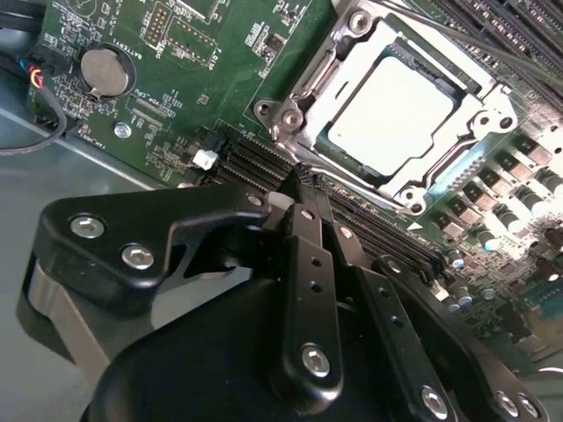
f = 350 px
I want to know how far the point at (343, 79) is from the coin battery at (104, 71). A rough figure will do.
10cm.

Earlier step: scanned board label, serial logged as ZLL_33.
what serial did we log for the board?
The logged serial was ZLL_33.

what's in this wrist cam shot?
A black robotic gripper is positioned over a green motherboard with a processor seated in its socket.

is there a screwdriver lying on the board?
No, none visible.

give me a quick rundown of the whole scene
A green motherboard fills the upper part of the view, with a processor in a metal socket frame, black memory slots and a round coin battery. A black multi-jointed gripper with silver screws covers much of the lower part. A grey metal surface shows at the left, with some wires near the board's edge.

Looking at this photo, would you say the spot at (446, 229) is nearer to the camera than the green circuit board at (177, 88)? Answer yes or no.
No.

